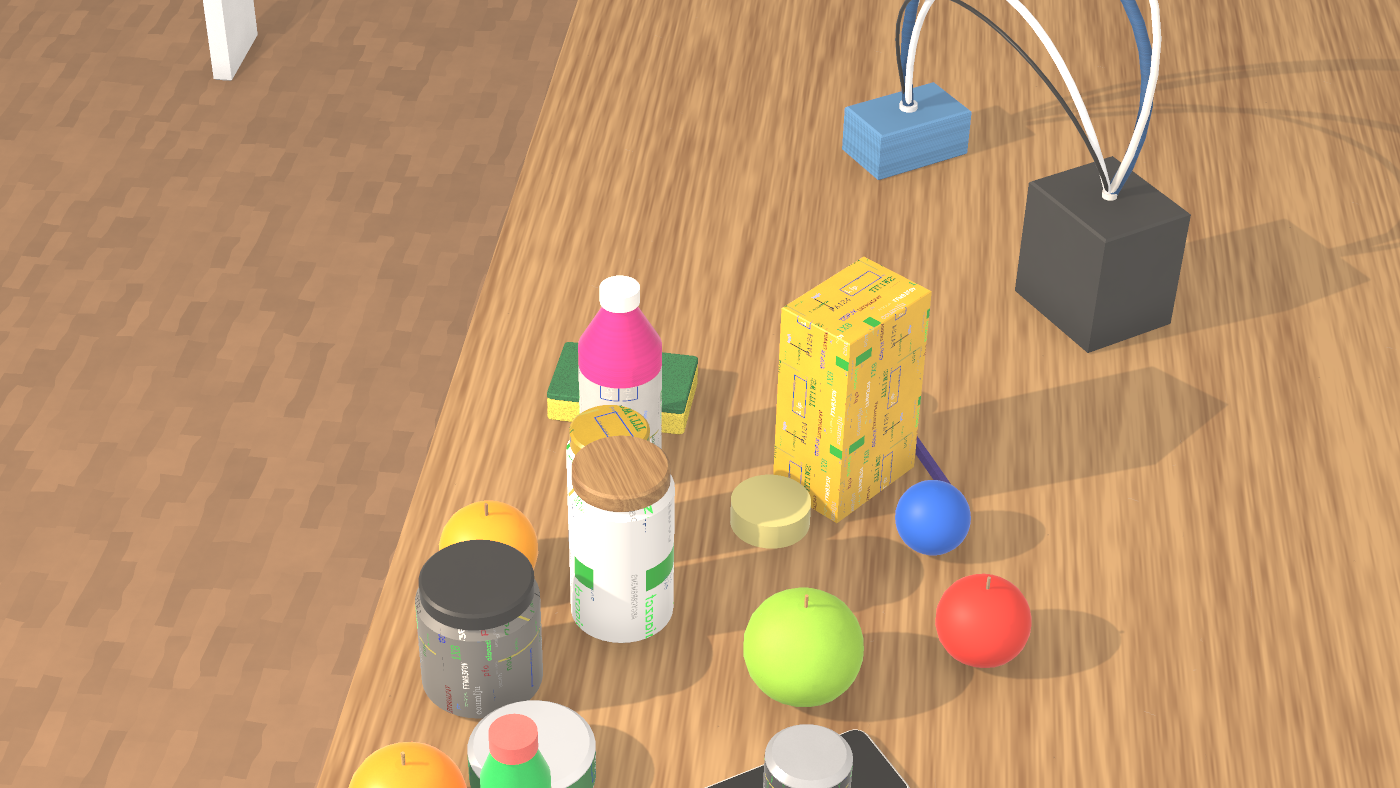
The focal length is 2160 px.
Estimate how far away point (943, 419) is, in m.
1.764
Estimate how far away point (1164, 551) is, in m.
1.641
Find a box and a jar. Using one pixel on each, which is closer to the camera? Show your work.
Box: pixel (850, 385), depth ≈ 158.0 cm
Jar: pixel (479, 628), depth ≈ 143.6 cm
Comparison: 143.6 < 158.0
Closer to the camera: jar
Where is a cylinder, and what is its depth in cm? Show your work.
Pixel: (770, 511)
Opposite edges: (731, 512), (810, 512)
Size in pixels = 810 - 731 = 79 px
Physical size ≈ 6.0 cm
Distance = focal length × physical size / size in pixels = 2160 × 6.0 / 79 = 164.1 cm
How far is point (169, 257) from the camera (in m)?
3.313
